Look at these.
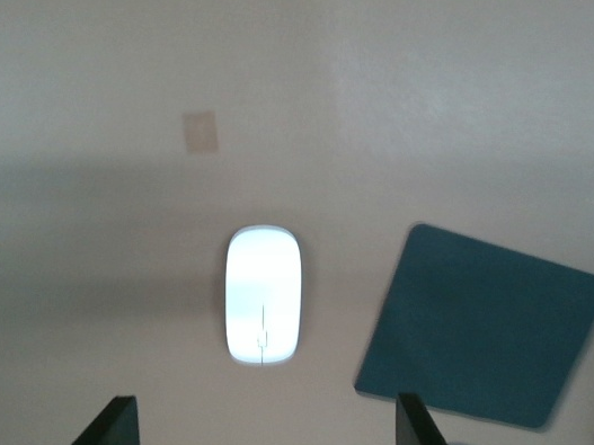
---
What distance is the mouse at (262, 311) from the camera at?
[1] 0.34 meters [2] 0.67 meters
1
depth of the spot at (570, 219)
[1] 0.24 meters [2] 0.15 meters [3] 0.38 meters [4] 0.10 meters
3
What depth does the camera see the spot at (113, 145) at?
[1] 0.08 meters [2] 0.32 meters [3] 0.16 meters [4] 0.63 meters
2
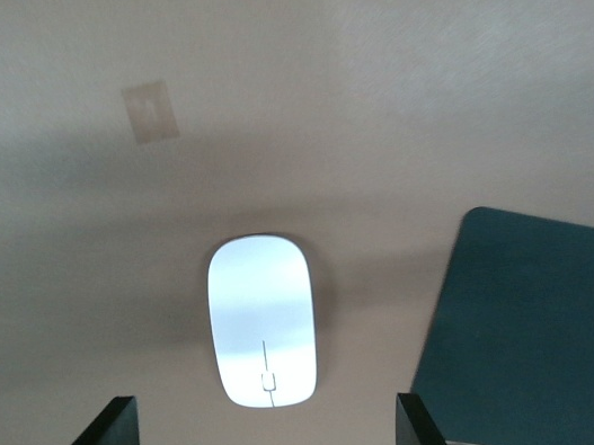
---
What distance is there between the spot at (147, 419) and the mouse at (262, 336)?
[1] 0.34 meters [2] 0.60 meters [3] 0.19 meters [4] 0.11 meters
4
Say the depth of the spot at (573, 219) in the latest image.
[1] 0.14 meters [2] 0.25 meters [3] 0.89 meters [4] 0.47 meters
2
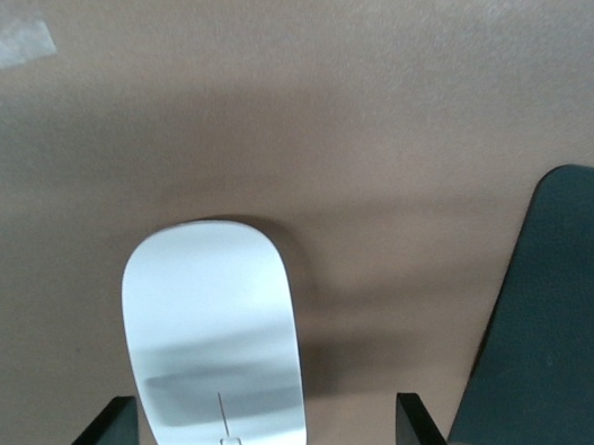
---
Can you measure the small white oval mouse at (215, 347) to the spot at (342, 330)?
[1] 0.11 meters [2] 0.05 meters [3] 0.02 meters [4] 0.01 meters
2
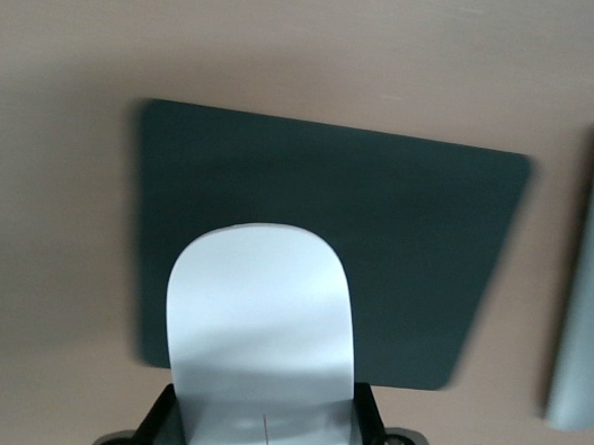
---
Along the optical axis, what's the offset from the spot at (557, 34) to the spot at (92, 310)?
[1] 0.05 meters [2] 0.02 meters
1
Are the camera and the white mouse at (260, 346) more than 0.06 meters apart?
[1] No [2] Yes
2
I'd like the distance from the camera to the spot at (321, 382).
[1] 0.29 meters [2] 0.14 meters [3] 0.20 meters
2
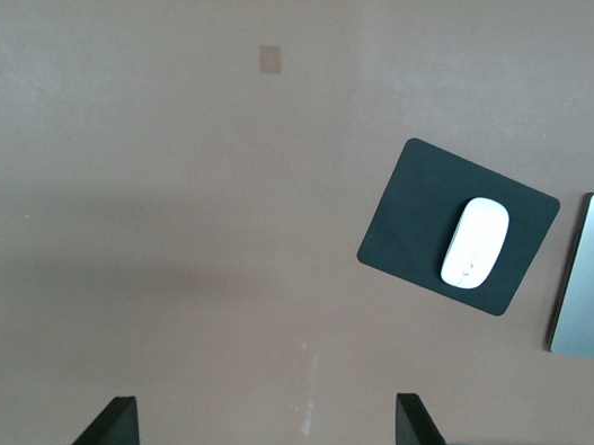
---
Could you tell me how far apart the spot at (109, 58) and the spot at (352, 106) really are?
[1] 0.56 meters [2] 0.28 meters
2
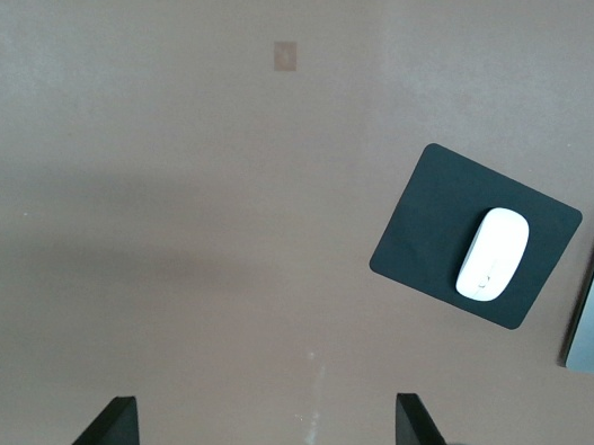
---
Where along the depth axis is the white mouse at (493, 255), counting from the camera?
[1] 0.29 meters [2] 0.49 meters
2
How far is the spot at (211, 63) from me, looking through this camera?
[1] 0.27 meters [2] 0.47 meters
2
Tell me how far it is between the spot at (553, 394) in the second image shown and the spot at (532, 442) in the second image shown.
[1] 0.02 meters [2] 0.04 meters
2
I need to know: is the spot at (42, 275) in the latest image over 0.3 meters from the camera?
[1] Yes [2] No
1
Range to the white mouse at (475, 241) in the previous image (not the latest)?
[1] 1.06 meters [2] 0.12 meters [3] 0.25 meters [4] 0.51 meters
4
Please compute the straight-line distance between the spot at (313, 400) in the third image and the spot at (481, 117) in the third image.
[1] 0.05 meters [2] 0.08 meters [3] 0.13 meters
3
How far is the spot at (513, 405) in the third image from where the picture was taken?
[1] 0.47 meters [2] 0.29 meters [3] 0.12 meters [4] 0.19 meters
4
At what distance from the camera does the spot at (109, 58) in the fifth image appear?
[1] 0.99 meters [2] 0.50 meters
2
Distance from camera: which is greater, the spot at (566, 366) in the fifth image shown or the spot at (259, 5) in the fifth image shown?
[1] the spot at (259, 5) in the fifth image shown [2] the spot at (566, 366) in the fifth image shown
2
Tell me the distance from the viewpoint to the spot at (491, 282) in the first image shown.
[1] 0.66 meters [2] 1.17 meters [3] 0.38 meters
3
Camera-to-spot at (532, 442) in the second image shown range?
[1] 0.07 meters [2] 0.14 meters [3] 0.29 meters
3
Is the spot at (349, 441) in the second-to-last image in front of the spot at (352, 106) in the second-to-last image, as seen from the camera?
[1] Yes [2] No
2
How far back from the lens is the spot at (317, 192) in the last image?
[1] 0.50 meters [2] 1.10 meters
1
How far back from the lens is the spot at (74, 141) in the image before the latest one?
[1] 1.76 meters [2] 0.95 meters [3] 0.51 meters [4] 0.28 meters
3
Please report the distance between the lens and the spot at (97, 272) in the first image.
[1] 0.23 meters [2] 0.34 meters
2
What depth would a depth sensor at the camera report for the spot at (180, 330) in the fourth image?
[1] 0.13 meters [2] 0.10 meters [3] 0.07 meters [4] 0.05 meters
1
